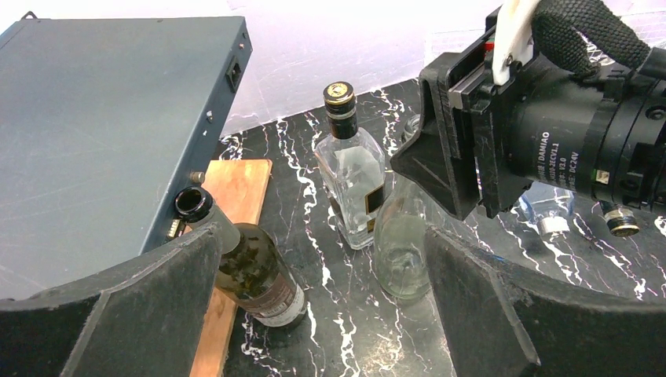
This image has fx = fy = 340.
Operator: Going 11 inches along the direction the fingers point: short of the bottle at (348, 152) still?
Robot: No
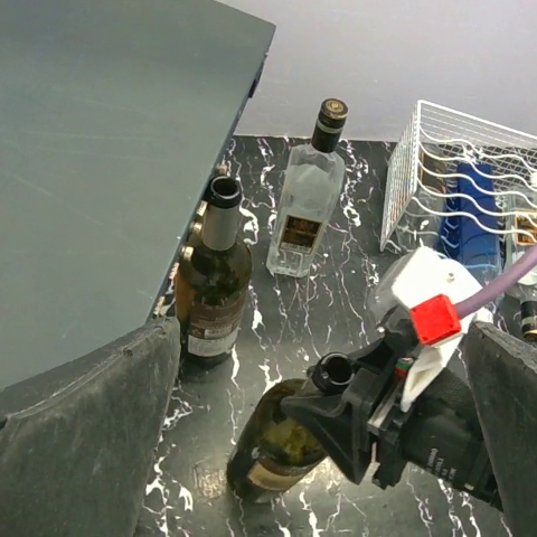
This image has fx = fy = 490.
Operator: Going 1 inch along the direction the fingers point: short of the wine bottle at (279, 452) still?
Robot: Yes
